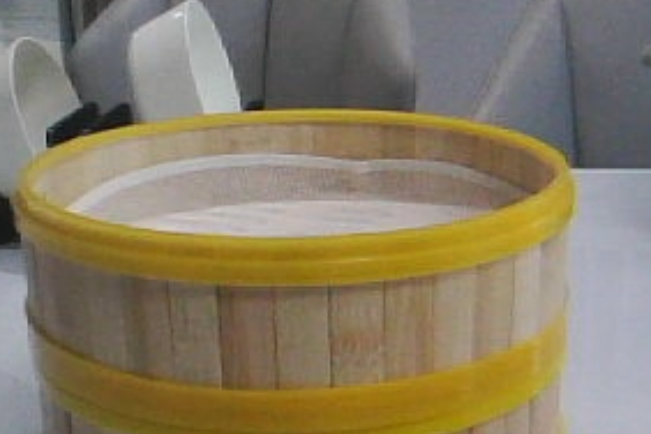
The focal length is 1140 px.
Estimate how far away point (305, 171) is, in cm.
55.8
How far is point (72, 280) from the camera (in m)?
0.385
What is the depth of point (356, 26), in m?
1.502
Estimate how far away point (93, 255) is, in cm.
37.4
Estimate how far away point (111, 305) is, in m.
0.377
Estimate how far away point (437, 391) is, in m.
0.385
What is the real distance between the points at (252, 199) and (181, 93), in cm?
21.1
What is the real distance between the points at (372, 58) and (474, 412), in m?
1.142
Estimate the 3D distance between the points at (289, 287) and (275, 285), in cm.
0.4
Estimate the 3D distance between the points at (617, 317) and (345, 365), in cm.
31.6
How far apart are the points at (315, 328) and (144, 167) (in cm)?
19.8
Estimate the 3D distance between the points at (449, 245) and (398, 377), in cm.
4.7
